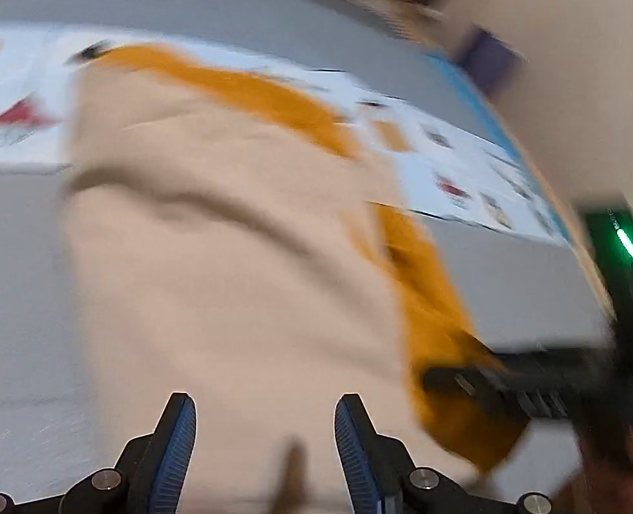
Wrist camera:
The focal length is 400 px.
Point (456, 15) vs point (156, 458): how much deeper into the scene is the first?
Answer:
118.7 cm
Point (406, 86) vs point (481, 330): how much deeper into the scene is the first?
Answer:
39.1 cm
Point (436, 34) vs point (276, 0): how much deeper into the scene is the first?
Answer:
55.7 cm
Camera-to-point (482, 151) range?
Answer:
84.6 cm
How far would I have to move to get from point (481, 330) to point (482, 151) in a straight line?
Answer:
55.5 cm
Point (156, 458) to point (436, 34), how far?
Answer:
168.5 cm
